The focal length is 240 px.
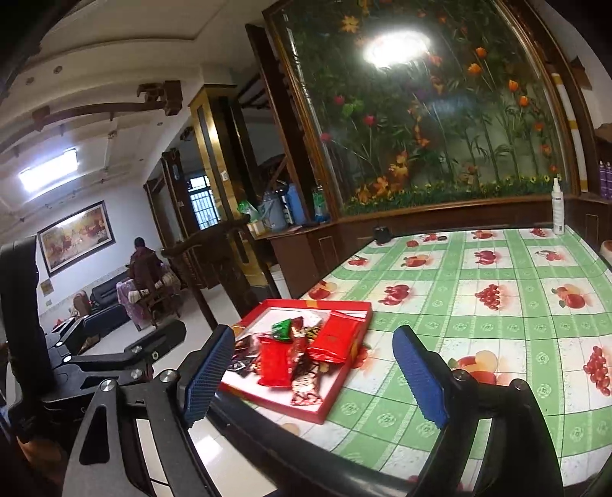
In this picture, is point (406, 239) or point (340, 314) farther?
point (406, 239)

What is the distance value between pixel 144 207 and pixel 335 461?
221.60 inches

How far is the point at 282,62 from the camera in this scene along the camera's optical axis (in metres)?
1.400

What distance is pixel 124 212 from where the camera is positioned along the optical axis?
3767 mm

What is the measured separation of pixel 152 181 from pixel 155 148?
1110 millimetres

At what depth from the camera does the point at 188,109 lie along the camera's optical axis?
7.518ft

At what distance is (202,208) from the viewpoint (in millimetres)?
4564

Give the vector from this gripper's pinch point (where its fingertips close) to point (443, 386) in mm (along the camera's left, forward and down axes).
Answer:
(-49, -59, 10)

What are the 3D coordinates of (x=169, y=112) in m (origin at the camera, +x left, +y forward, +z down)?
(1.500, 1.757, -1.579)

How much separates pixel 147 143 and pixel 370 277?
14.712ft

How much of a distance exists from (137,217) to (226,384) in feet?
17.503

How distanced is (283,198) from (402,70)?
145.2cm

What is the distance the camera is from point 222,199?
2376 millimetres

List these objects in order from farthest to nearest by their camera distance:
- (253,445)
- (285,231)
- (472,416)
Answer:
1. (285,231)
2. (253,445)
3. (472,416)

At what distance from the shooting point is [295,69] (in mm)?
1413

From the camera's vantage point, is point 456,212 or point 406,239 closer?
point 406,239

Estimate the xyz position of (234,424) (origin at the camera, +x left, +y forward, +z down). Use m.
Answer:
(0.112, 0.268, 0.234)

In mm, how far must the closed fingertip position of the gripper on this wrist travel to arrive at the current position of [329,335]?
232

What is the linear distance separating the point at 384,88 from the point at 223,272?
148.2 centimetres

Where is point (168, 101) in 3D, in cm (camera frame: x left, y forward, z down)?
(149.1, 165.1, -167.5)

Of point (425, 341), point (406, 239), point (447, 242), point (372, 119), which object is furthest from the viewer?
point (372, 119)

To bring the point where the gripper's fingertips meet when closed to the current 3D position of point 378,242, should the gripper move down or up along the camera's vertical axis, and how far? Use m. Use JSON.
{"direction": "up", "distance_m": 0.117}

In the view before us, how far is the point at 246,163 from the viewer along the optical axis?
2.316m

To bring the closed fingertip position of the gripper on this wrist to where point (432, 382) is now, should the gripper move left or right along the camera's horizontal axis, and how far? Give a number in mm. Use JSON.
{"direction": "right", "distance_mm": 46}

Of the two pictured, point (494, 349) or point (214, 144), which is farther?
point (214, 144)

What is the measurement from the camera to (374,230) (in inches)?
34.31

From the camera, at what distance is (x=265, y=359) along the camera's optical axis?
340 millimetres
